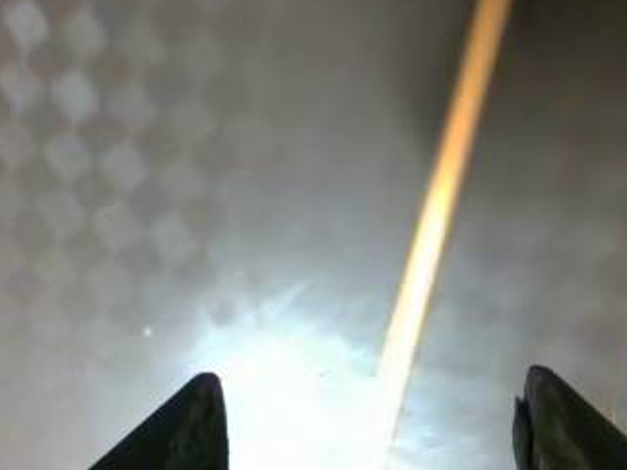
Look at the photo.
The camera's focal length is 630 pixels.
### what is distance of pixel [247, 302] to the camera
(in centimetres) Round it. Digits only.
19

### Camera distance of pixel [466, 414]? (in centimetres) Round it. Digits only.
18

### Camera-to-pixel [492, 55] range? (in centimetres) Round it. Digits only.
16

